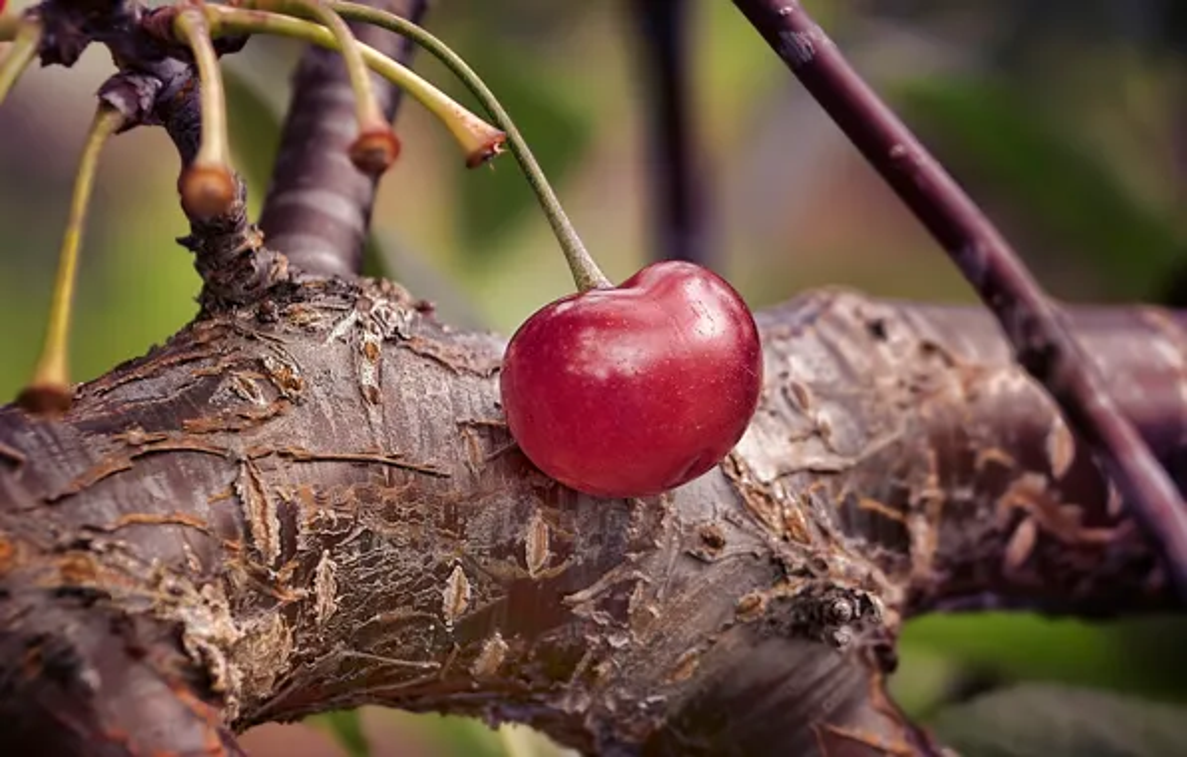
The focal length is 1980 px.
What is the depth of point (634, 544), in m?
0.178
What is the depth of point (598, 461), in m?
0.159
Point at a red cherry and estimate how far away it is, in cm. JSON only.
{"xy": [634, 381], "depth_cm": 15.5}
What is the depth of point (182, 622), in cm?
15.0
